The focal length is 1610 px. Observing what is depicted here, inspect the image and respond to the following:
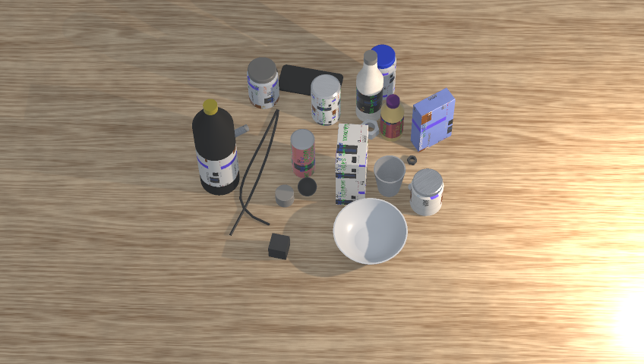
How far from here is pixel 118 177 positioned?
11.818ft

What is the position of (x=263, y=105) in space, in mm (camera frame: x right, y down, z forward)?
(-134, -174, 3666)

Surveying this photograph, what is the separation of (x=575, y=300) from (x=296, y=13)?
965mm

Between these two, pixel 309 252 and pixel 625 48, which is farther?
pixel 625 48

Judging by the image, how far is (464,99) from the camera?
3.692m

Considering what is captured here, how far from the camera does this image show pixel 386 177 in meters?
3.586

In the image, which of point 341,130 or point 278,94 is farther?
point 278,94

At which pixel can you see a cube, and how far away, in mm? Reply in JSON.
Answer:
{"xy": [279, 246], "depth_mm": 3471}

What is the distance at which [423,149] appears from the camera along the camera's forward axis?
3.622 meters

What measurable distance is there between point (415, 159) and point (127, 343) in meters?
0.762

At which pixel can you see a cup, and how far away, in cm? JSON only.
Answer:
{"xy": [389, 174], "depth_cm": 358.0}

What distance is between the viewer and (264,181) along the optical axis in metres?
3.593

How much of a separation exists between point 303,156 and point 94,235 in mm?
491

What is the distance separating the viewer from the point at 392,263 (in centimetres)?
349.1

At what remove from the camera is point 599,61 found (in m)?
3.739

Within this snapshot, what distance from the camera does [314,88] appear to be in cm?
356.7

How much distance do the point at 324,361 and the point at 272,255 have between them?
270 mm

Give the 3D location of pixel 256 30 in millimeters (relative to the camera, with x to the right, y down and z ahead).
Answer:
(-155, -357, 3792)
